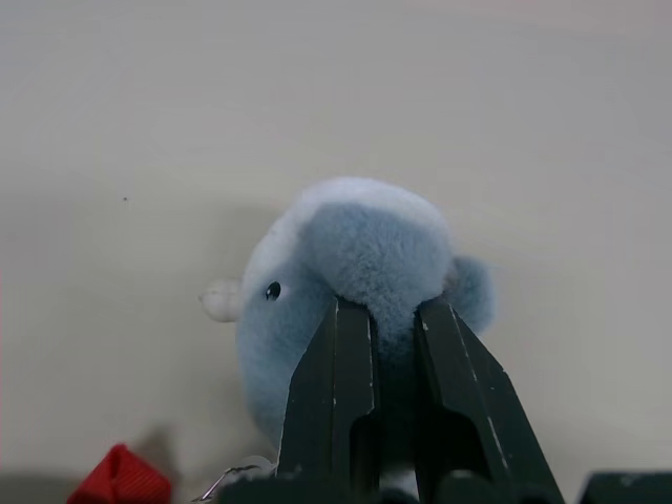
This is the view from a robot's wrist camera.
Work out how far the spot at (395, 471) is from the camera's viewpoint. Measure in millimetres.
77 millimetres
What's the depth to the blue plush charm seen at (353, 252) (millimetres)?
85 millimetres
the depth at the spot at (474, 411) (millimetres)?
61 millimetres
